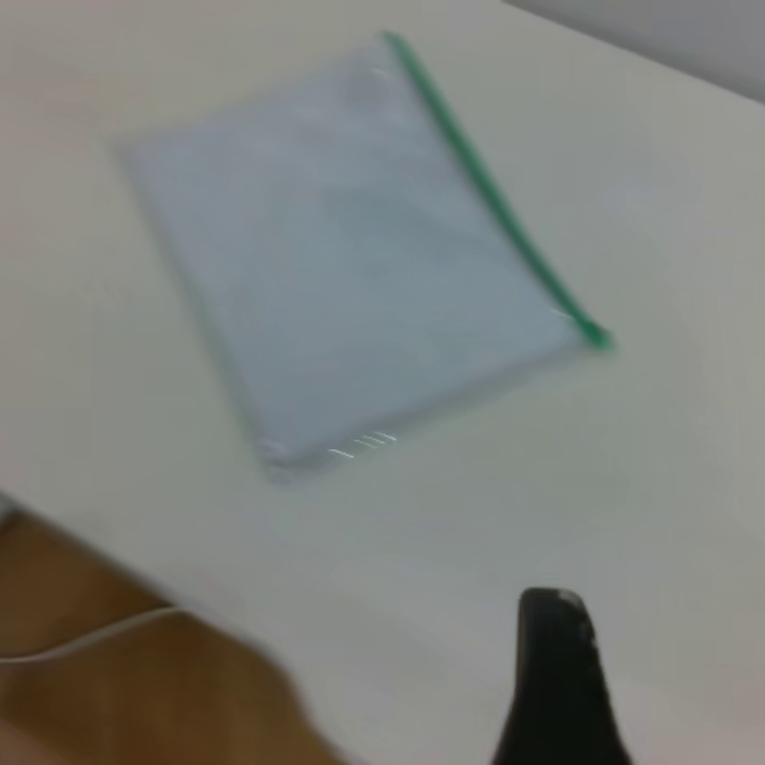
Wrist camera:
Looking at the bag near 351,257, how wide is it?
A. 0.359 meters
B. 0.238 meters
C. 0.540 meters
B
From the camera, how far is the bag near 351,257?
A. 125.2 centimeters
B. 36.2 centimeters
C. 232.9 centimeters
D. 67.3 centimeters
D
